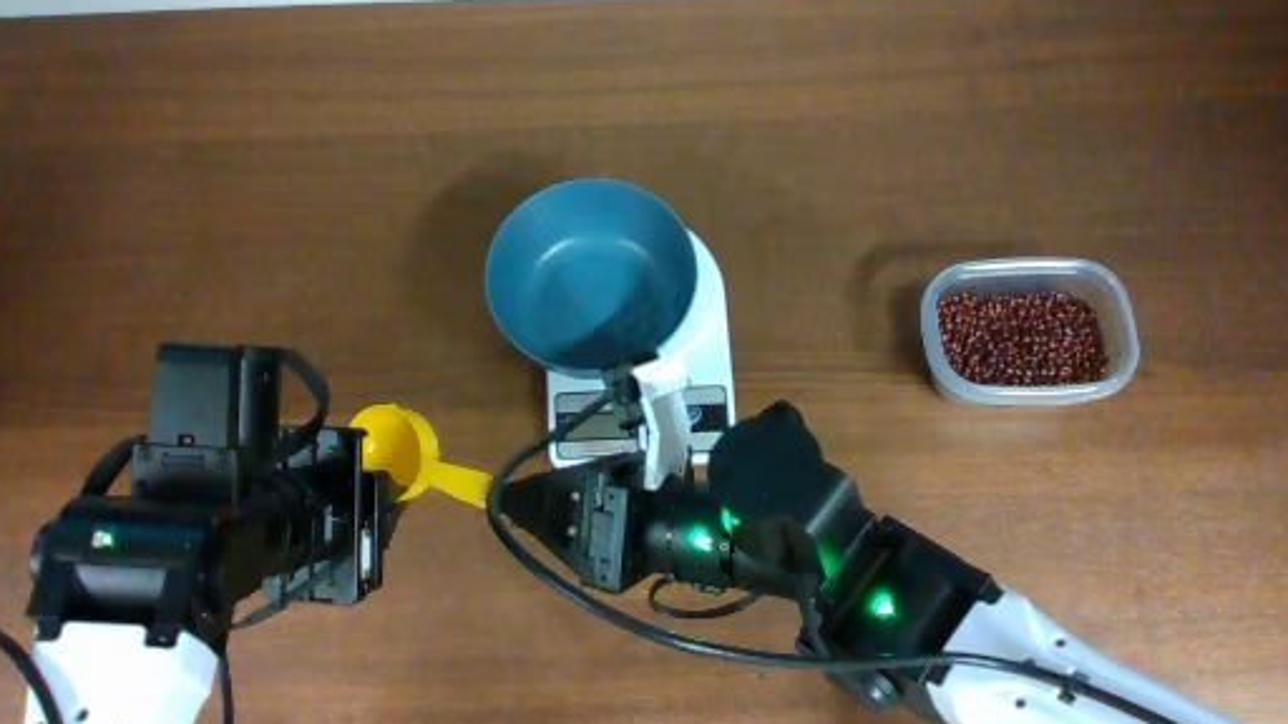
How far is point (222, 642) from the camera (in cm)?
51.5
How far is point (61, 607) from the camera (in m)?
0.474
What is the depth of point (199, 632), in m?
0.488
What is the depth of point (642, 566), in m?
0.645
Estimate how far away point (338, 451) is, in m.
0.658
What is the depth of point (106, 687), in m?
0.458
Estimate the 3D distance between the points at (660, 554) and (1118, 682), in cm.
23.7
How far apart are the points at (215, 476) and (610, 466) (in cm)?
21.2
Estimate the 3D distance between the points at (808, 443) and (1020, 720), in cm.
15.4
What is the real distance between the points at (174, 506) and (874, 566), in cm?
35.0
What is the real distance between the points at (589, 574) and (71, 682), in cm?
26.6
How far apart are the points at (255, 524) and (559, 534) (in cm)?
19.6
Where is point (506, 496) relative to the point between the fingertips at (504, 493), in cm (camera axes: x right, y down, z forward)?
0.2, 0.0, -1.0
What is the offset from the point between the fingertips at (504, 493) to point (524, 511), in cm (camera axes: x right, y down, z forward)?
1.4, 0.8, -1.7
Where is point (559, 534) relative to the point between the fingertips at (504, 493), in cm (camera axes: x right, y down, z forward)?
3.5, 2.0, -2.6
